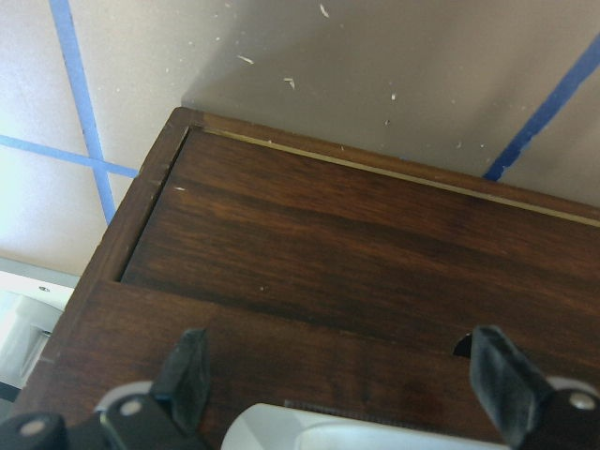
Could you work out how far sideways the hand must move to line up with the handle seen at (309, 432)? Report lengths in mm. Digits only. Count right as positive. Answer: -10
